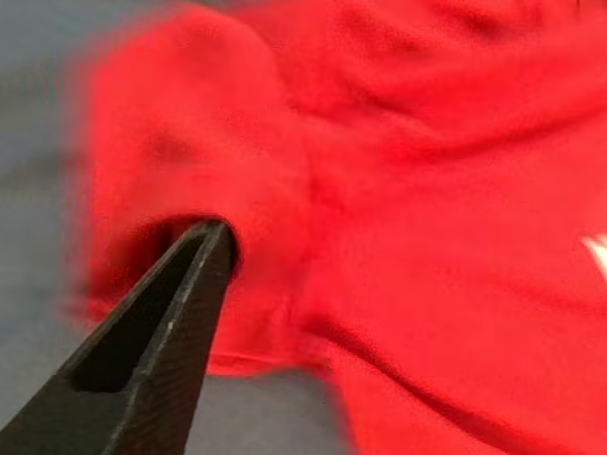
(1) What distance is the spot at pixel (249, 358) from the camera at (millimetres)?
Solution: 185 mm
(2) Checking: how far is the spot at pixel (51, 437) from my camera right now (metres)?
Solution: 0.069 m
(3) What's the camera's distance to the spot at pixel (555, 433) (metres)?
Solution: 0.197 m
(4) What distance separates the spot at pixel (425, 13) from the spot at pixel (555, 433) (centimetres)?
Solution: 16.6 cm
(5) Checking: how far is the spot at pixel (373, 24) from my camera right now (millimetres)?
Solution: 194 mm
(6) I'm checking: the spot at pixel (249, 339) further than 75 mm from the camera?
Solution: yes
